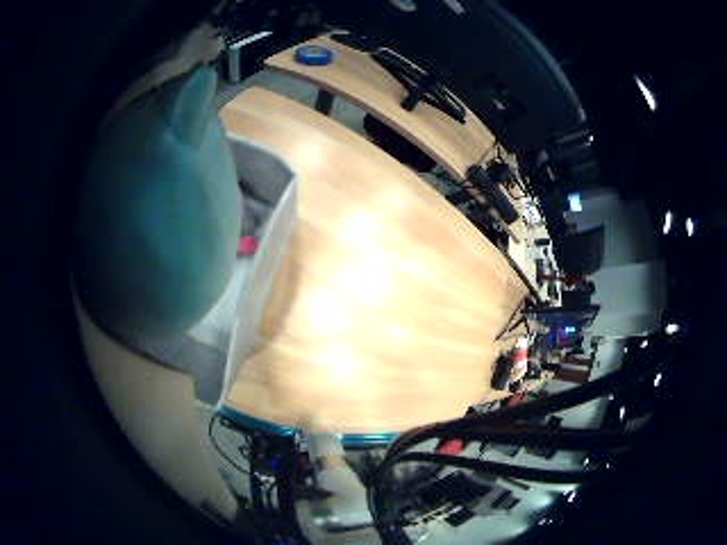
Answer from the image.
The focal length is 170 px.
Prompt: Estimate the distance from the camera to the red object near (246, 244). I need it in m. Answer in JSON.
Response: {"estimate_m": 0.261}

